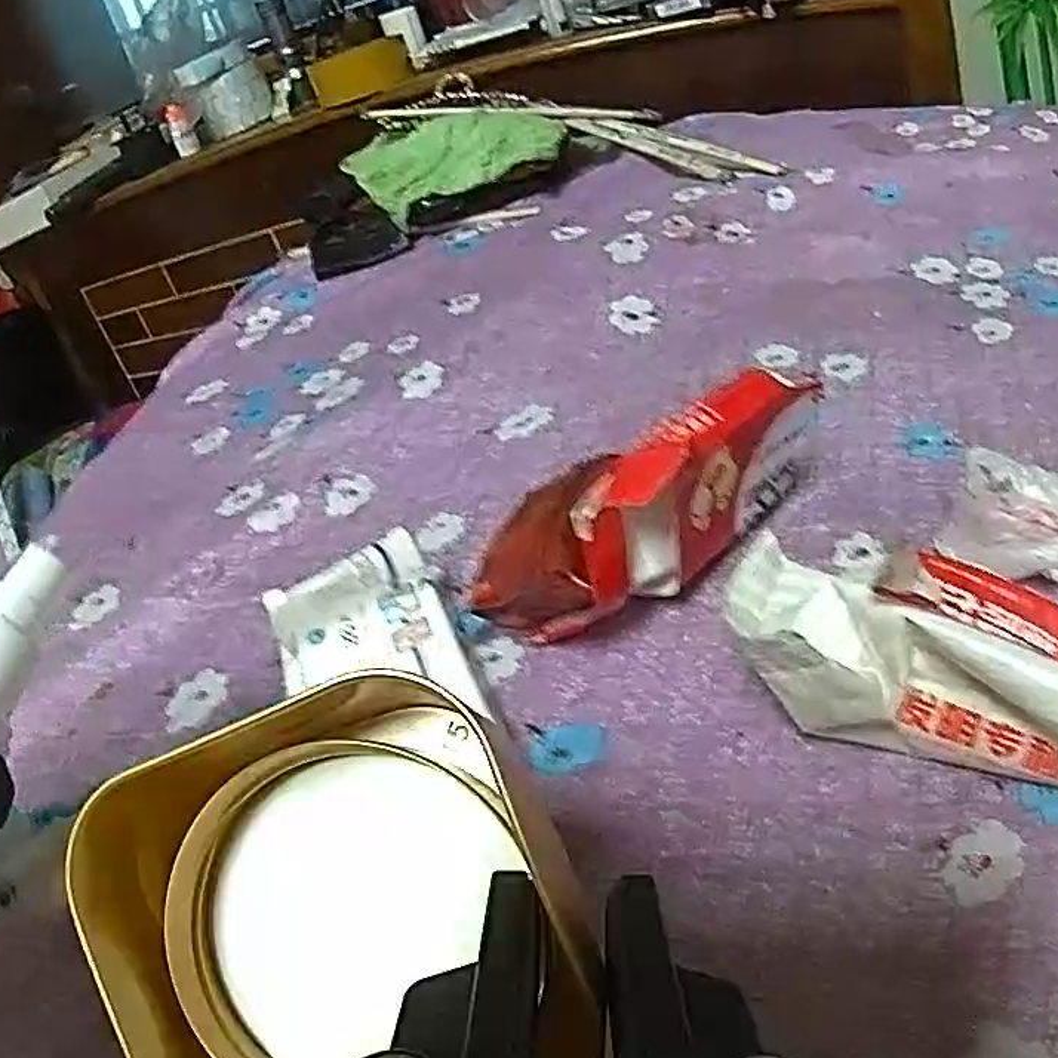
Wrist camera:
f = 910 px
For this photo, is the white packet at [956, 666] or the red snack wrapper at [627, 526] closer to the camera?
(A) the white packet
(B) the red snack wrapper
(A) the white packet
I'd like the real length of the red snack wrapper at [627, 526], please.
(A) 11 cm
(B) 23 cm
(A) 11 cm
